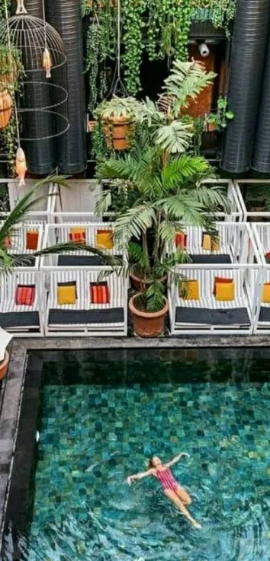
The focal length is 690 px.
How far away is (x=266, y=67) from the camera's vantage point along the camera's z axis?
12.4m

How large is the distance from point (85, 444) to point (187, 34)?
7.23m

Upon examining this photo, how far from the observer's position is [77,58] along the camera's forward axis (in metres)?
12.1

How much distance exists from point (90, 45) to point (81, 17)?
0.59m

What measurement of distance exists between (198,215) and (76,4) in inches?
177

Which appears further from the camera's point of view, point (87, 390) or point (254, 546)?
point (87, 390)

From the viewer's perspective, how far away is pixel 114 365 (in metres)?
11.2

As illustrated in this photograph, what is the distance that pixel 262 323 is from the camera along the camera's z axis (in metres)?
11.6

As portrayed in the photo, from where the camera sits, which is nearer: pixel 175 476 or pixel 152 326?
pixel 175 476

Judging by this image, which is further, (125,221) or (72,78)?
(72,78)

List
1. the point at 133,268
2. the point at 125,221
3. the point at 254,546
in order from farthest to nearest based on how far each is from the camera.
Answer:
the point at 133,268
the point at 125,221
the point at 254,546

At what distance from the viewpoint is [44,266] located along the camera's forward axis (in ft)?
39.2

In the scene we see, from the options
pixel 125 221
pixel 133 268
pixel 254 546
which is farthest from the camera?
pixel 133 268

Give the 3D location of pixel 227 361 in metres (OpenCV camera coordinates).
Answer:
(1.52, 1.33, 11.33)

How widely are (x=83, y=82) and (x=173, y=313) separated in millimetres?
4473

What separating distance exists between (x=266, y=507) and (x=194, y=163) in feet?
16.0

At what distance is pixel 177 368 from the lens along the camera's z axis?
441 inches

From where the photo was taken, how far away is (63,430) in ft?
32.8

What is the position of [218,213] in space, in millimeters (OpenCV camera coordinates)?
(1563, -1255, 12945)

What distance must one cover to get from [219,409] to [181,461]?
1.27 metres

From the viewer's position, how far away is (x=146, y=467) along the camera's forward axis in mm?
9343

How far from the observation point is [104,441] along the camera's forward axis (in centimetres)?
981

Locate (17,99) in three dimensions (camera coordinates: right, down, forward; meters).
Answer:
(-2.07, -3.21, 12.29)
